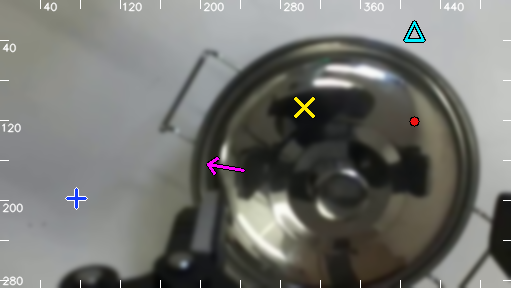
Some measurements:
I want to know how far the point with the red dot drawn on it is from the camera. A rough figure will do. 0.18 meters
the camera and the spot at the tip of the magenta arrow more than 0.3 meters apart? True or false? False
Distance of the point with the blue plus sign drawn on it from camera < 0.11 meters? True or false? False
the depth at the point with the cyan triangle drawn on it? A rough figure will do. 0.21 meters
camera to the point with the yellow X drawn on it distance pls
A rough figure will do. 0.18 meters
